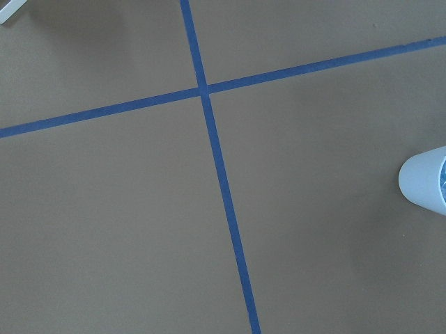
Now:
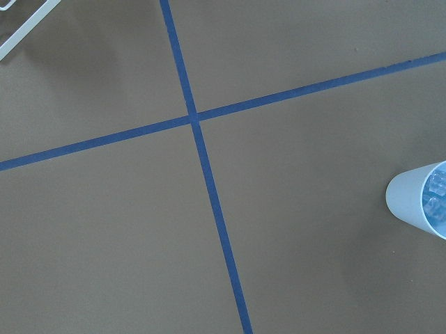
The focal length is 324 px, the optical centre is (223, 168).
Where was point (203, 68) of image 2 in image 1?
[215, 38]
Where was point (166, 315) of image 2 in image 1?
[168, 292]
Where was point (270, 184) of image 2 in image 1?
[280, 162]
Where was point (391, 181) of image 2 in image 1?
[404, 163]
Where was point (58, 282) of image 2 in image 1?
[58, 254]
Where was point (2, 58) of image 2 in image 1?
[5, 20]
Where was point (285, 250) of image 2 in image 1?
[293, 229]
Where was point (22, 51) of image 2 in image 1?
[26, 14]
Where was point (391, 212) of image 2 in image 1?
[404, 195]
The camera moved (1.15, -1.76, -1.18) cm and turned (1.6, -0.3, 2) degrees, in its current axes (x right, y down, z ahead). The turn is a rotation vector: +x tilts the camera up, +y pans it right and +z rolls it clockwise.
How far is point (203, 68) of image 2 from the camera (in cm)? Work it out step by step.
Match in image 1: (215, 38)
Lens distortion: small
Corrected for the turn = (215, 38) rotated by (-1.6, 0.3, -2) degrees = (212, 49)
Parallax in y = 49 - 68 = -19 px
Pixels from centre = 49 - 168 = -119 px
Depth = (focal length * move down - pixels from centre * move ahead) / parallax = (324 * (-1.76) - (-119) * (-1.18)) / (-19) = (-570.24 - 140.42) / (-19) = -710.66 / (-19) = 37.4 cm
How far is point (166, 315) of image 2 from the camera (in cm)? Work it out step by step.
Match in image 1: (168, 292)
Lens distortion: small
Corrected for the turn = (168, 292) rotated by (-1.6, 0.3, -2) degrees = (174, 304)
Parallax in y = 304 - 315 = -11 px
Pixels from centre = 304 - 168 = 136 px
Depth = (focal length * move down - pixels from centre * move ahead) / parallax = (324 * (-1.76) - 136 * (-1.18)) / (-11) = (-570.24 - (-160.48)) / (-11) = -409.76 / (-11) = 37.3 cm
